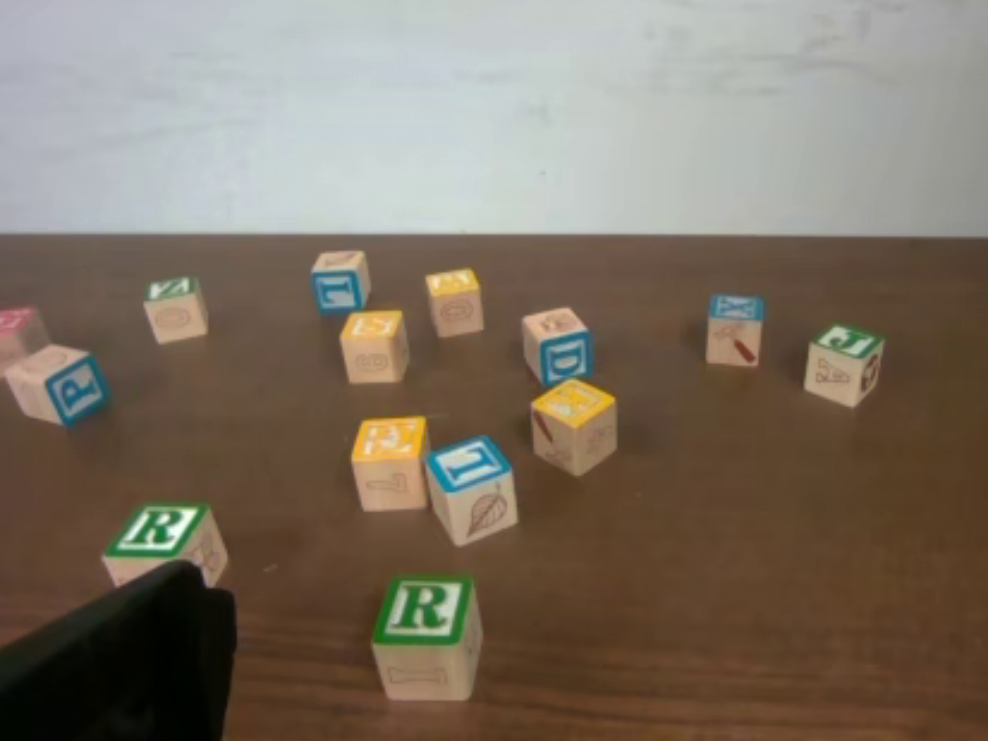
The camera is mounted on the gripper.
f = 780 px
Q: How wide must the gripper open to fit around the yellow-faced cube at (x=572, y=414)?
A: 3.9 centimetres
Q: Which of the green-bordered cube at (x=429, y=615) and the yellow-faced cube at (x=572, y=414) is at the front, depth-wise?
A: The green-bordered cube
